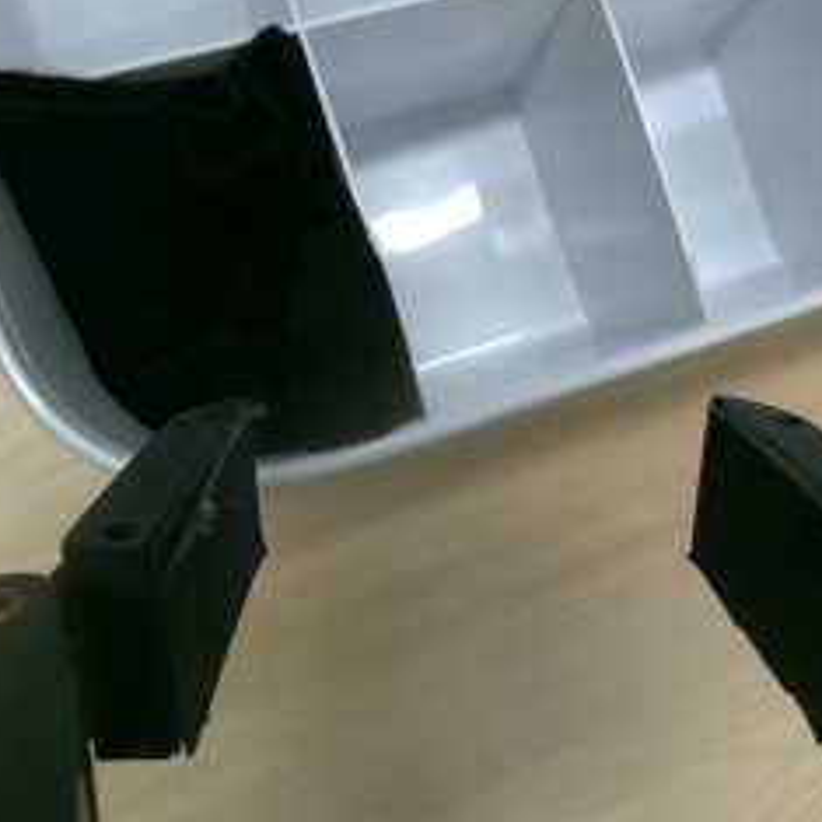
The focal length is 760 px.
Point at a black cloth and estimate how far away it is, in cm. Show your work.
Pixel: (173, 176)
Edges: (60, 298), (349, 193)
Span in the image = sqrt((349 - 60)^2 + (298 - 193)^2) = 307 px
True span: about 5.6 cm
Depth = focal length * true span / span in the image = 760 * 5.6 / 307 = 13.9 cm
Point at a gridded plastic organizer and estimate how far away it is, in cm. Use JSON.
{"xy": [599, 110], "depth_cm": 16.3}
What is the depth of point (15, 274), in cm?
12.3
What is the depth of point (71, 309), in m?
0.140
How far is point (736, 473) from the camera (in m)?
0.090
